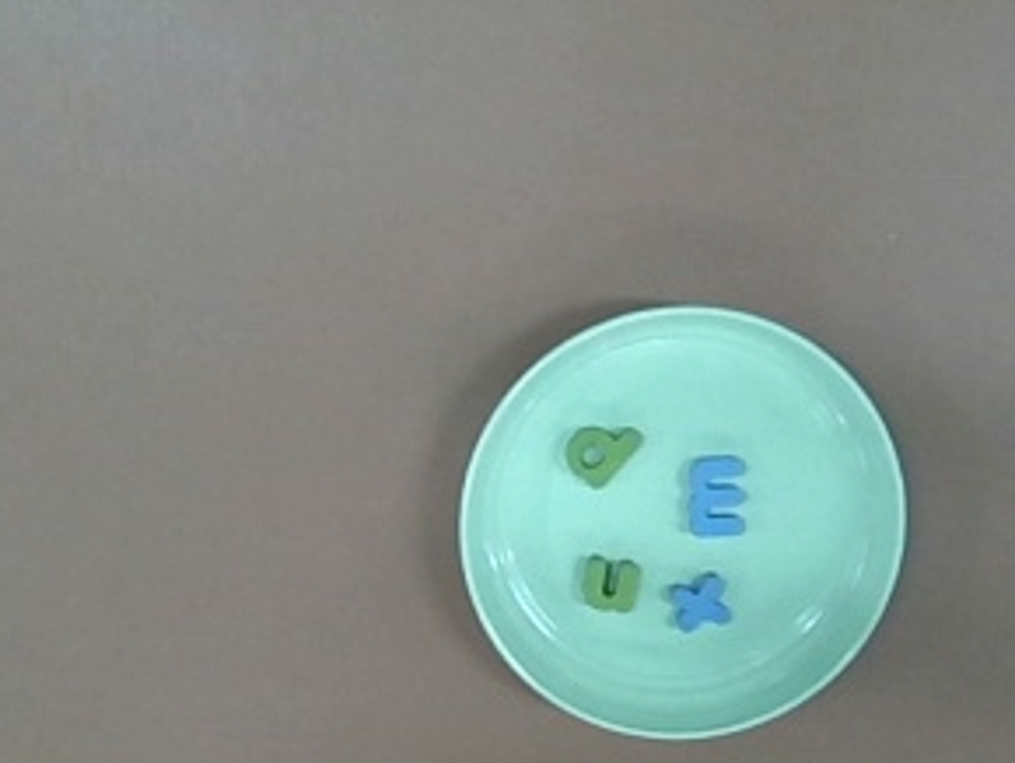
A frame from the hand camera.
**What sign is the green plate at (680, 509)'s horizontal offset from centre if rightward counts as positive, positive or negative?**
positive

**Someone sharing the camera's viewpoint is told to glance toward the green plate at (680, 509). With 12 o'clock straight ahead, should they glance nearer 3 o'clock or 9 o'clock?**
3 o'clock

